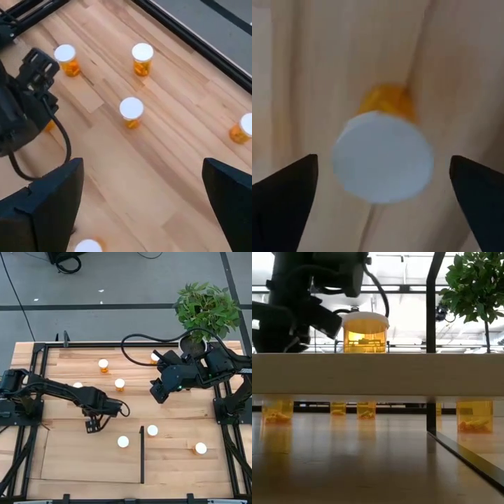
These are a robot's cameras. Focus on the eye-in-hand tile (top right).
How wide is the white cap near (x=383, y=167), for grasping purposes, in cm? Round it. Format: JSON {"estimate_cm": 4}
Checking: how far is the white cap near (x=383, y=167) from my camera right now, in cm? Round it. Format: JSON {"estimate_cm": 10}
